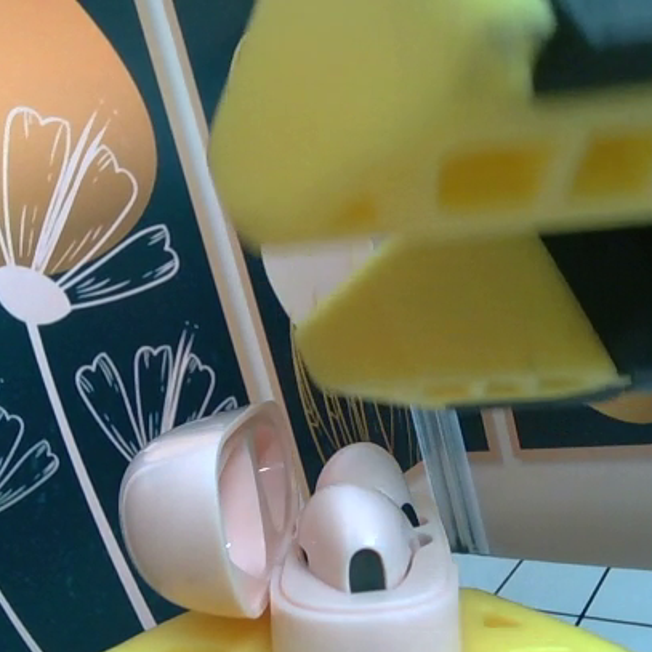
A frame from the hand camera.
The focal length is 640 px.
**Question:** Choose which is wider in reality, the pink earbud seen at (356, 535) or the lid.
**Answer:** lid

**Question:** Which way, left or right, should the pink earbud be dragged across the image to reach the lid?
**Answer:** left

